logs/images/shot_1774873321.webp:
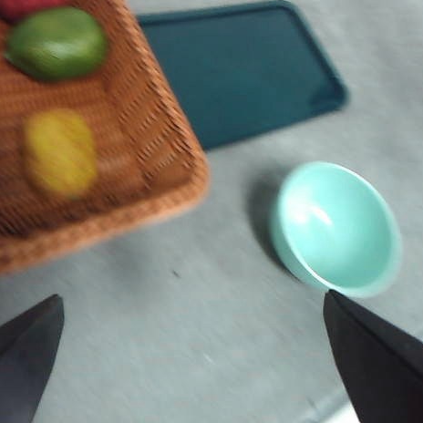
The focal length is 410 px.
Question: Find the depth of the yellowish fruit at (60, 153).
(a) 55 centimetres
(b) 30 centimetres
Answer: (b)

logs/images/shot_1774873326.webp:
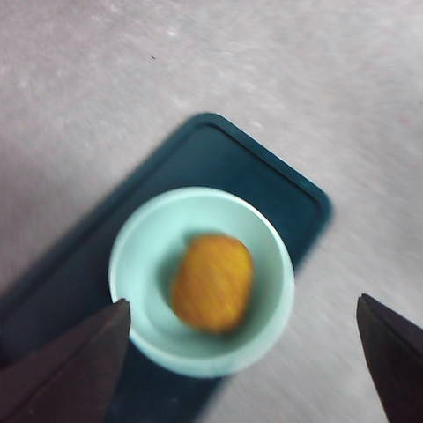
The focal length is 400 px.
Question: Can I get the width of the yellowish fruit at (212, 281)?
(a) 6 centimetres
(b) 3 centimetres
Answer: (a)

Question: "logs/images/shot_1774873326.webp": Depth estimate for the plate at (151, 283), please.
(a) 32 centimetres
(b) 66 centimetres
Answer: (a)

